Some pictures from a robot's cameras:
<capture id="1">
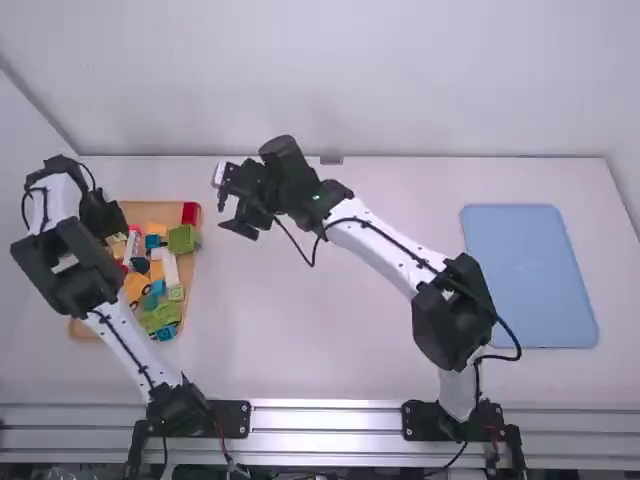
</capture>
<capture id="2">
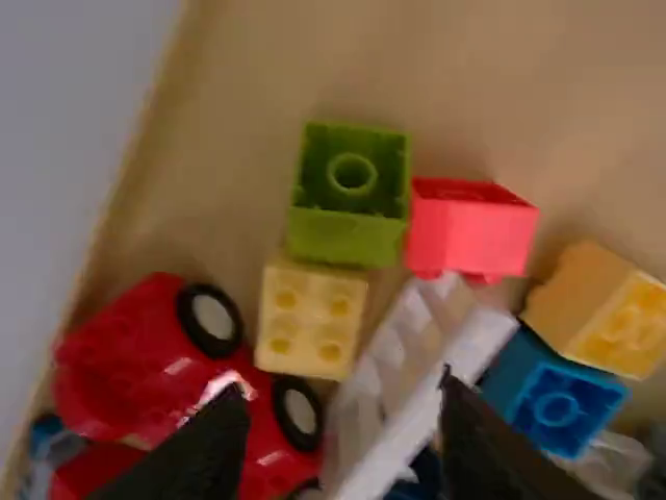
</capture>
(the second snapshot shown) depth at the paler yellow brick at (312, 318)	0.13 m
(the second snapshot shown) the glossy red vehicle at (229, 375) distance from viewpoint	0.13 m
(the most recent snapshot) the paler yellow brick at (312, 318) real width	0.03 m
